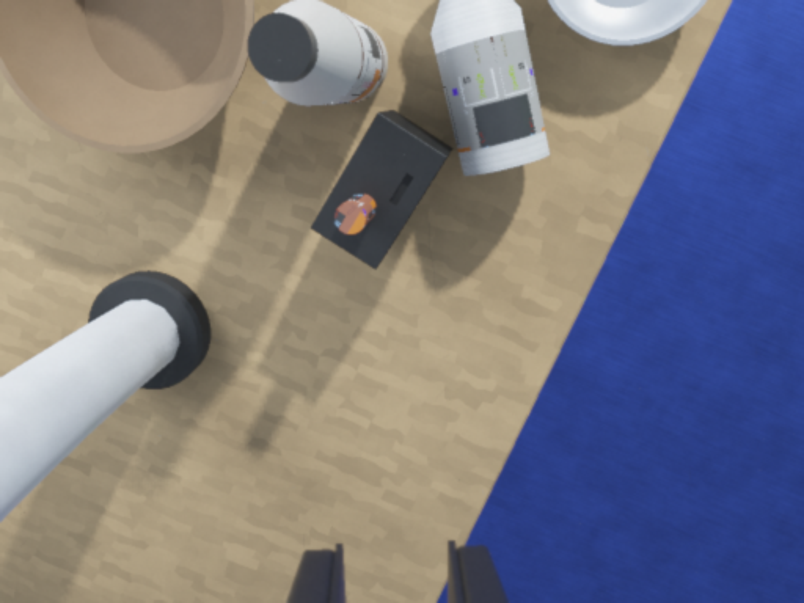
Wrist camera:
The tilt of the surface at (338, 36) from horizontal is 68 degrees.
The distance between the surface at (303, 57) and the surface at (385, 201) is 13cm.
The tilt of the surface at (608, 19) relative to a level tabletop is 35 degrees.
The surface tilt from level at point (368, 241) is 0 degrees.
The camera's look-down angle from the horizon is 73 degrees.
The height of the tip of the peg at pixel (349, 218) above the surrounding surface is 4cm.
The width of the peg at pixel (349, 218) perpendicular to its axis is 2cm.
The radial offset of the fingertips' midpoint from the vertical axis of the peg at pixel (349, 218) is 6cm.
